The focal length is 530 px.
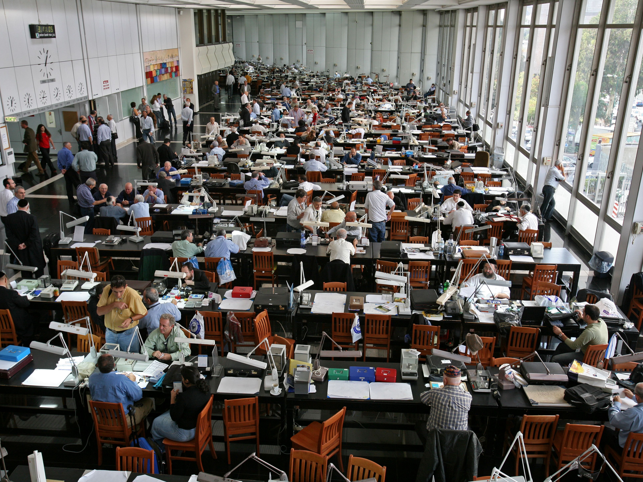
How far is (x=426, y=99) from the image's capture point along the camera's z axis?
90.9ft

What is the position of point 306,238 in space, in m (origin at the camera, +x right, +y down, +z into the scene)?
(-0.26, -0.04, 8.97)

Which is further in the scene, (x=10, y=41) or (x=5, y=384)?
(x=10, y=41)

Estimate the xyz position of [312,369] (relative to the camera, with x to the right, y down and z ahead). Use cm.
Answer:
(-10, 134, 555)

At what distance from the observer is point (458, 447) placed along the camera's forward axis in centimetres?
449

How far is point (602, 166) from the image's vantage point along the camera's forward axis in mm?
10557

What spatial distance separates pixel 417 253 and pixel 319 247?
1.62m

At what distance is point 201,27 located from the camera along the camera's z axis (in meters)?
29.0

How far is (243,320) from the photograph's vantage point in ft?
22.6

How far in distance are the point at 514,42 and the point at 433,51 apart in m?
16.3

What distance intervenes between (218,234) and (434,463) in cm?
534

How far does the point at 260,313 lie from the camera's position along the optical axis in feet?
21.6

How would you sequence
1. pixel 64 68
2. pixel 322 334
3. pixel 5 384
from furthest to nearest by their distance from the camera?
pixel 64 68
pixel 322 334
pixel 5 384

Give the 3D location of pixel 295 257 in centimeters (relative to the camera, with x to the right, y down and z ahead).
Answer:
(-43, 26, 858)

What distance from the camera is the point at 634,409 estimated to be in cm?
490

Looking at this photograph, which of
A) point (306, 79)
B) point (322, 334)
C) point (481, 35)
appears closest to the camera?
point (322, 334)

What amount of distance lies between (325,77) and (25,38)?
2395cm

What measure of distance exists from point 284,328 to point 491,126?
15.0 metres

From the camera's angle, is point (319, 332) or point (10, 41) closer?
point (319, 332)

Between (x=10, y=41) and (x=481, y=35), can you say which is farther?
(x=481, y=35)

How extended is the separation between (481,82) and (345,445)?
20.0m

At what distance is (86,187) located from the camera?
1022cm

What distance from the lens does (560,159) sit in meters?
13.0
